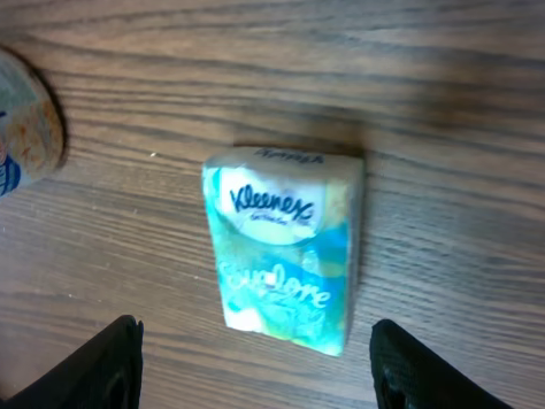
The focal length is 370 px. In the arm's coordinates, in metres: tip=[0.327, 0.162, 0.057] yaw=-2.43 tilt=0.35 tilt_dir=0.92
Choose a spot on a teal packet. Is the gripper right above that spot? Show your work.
Teal packet: pixel (282, 192)
Going straight down, the gripper lands at: (304, 254)
Offset right in the picture ≈ -0.009 m
Offset up in the picture ≈ 0.021 m
Picture right, in the arm's axes = (cos(yaw), sin(yaw)) = (cos(-2.43), sin(-2.43)) = (-0.757, -0.653)
Picture up, in the arm's axes = (-sin(yaw), cos(yaw)) = (0.653, -0.757)
Move = offset right × picture right + offset up × picture up = -0.009 × (-0.757, -0.653) + 0.021 × (0.653, -0.757) = (0.021, -0.010) m
Target = tip + move = (0.327, 0.162) + (0.021, -0.010) = (0.348, 0.152) m
Length of the move = √(0.021² + (-0.010)²) = 0.023 m
Lined up (within 0.02 m)? 0.023 ≥ 0.02, so no
